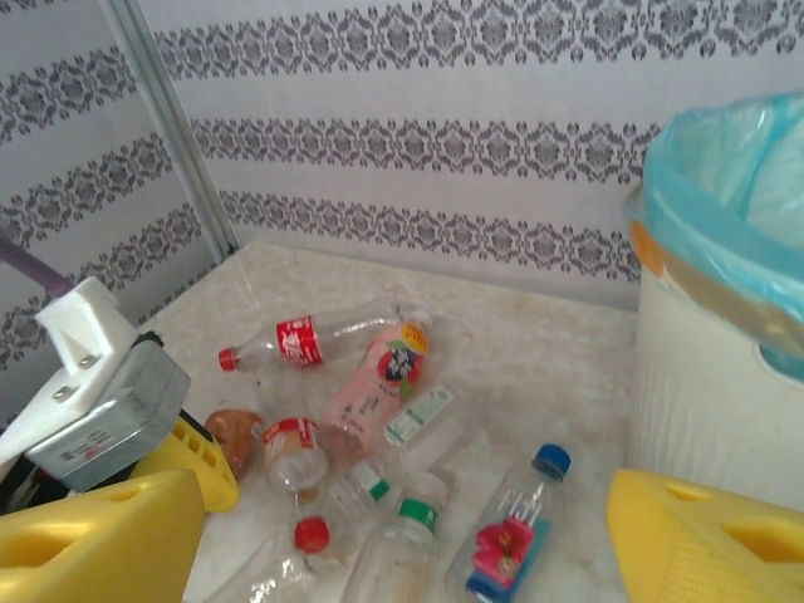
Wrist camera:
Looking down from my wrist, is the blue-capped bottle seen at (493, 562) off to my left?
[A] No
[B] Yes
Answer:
[A]
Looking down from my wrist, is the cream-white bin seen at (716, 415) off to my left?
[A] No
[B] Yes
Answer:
[A]
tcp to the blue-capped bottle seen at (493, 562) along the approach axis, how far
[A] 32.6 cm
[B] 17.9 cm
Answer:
[B]
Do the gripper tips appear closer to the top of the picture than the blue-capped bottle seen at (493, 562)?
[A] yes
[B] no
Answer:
[A]
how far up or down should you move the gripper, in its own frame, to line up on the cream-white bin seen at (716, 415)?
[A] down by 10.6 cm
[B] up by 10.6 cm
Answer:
[A]
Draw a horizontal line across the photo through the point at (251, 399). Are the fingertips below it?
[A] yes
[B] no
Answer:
[A]
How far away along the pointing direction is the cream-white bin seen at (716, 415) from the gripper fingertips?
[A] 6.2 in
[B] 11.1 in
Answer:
[A]
